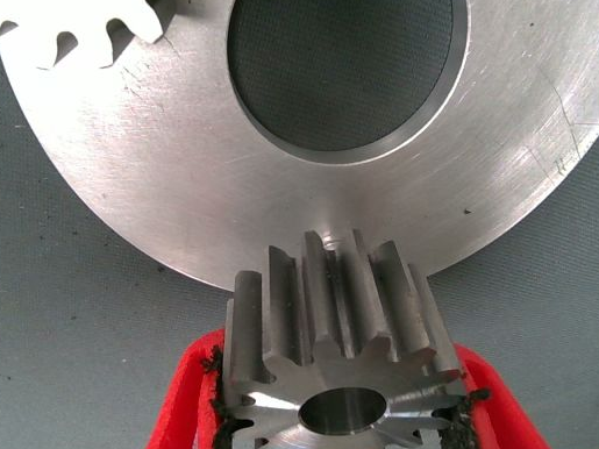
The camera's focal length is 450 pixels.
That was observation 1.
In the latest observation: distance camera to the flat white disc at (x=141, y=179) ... 4.0 inches
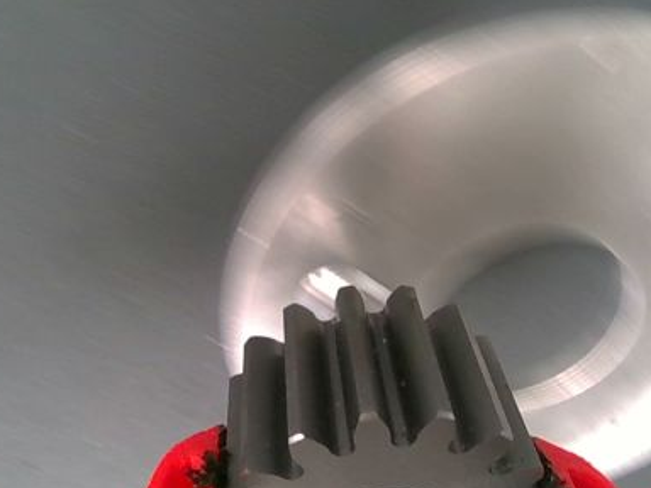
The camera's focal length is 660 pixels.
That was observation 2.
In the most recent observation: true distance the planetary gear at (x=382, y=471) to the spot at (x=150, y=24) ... 3.3 inches
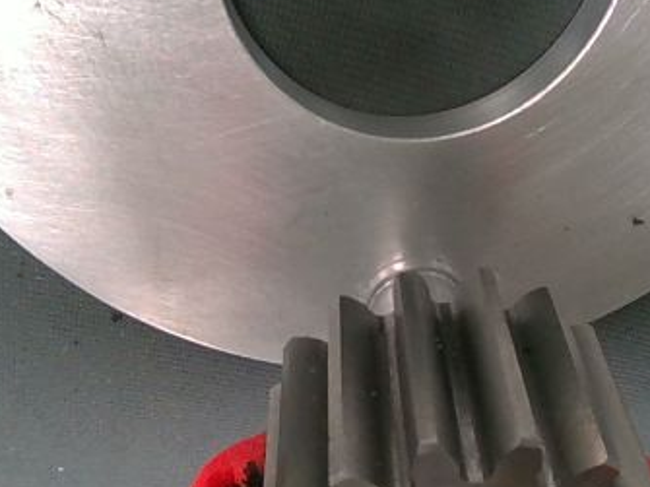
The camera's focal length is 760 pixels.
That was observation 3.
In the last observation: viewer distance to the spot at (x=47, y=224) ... 4.2 inches
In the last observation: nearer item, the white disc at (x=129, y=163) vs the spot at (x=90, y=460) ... the white disc at (x=129, y=163)
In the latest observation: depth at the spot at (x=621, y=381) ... 5.6 inches
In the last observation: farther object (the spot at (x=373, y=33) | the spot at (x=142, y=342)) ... the spot at (x=142, y=342)
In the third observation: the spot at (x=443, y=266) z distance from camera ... 4.5 inches
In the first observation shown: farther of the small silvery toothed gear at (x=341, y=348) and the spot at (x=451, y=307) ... the spot at (x=451, y=307)
